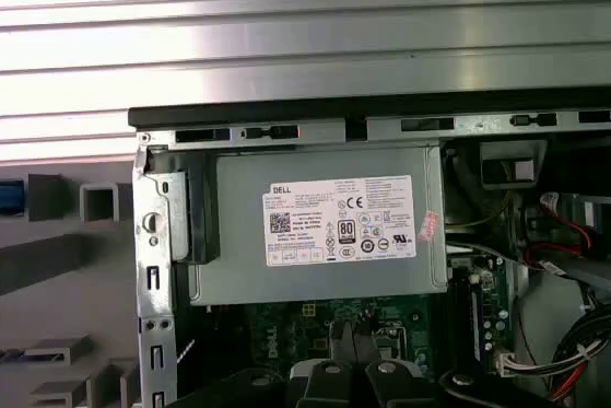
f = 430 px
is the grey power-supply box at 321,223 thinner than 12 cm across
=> Yes
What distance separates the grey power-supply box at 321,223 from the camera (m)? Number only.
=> 0.222
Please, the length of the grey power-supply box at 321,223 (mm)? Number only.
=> 114
